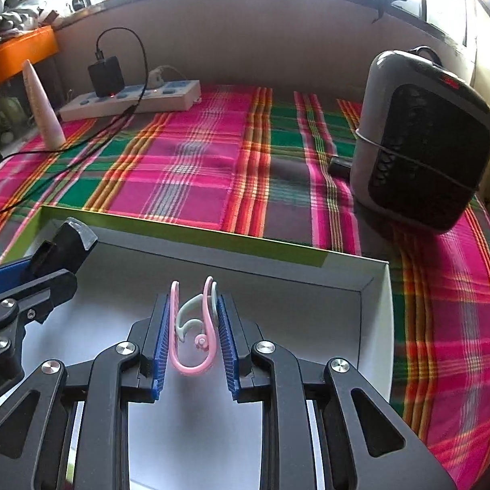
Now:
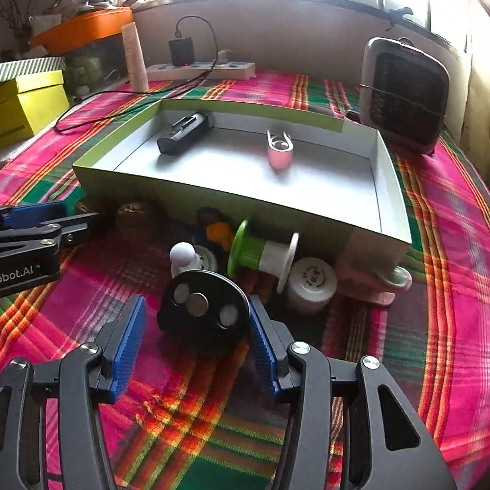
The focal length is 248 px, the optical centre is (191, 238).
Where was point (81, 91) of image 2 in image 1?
[6, 138]
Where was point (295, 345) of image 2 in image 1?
on the gripper
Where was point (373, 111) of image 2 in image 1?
[375, 182]
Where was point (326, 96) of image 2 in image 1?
[297, 127]
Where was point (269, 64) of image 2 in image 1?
[220, 75]
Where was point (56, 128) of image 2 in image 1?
out of view
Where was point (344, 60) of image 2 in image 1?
[318, 63]
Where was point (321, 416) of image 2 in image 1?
on the gripper
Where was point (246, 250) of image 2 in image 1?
out of view
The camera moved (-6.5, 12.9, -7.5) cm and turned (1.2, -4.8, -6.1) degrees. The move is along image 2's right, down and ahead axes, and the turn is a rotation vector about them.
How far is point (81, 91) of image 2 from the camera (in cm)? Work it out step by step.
In image 1: (6, 138)
Lens distortion: too large to triangulate
Depth by eye ≈ 50.6 cm
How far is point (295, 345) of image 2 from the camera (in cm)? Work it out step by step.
In image 1: it moves with the camera, so can't triangulate
Depth by eye ≈ 7.6 cm
